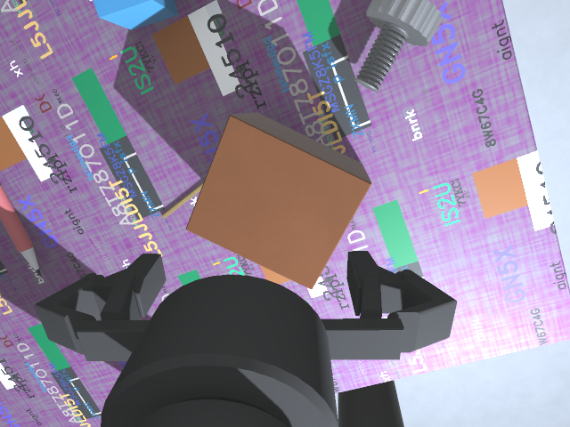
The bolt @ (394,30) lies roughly 18.2 cm from the fingertips.
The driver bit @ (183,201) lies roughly 16.6 cm from the fingertips.
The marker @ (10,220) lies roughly 30.1 cm from the fingertips.
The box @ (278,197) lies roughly 6.1 cm from the fingertips.
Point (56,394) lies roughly 40.3 cm from the fingertips.
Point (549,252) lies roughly 26.5 cm from the fingertips.
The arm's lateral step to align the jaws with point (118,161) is 14.1 cm left.
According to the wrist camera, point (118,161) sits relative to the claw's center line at 1.0 cm up.
